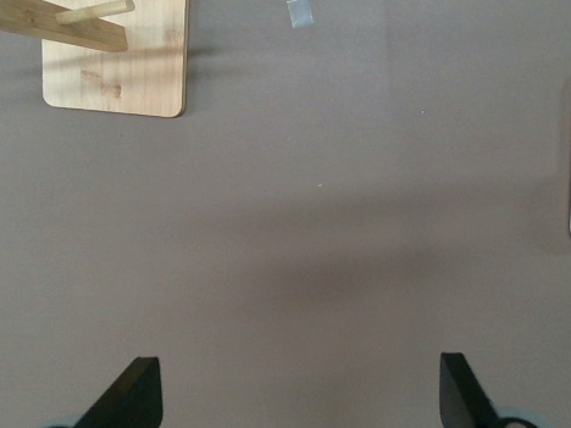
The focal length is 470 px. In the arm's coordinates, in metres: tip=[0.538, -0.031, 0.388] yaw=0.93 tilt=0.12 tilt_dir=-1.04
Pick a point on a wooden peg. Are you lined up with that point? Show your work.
Wooden peg: at (125, 5)
Where the gripper would land: (339, 174)
Gap right in the picture: about -0.160 m
Gap up in the picture: about 0.164 m
Picture right, in the arm's axes = (cos(yaw), sin(yaw)) = (cos(0.93), sin(0.93)) = (0.598, 0.802)
Picture up, in the arm's axes = (-sin(yaw), cos(yaw)) = (-0.802, 0.598)
Move = gap right * picture right + gap up * picture up = -0.160 * (0.598, 0.802) + 0.164 * (-0.802, 0.598) = (-0.227, -0.030) m
Goal = tip + move = (0.538, -0.031) + (-0.227, -0.030) = (0.311, -0.061) m
Distance to move = sqrt((-0.227)^2 + (-0.030)^2) = 0.229 m
Lined up (within 0.02 m)? 0.229 >= 0.02, so no
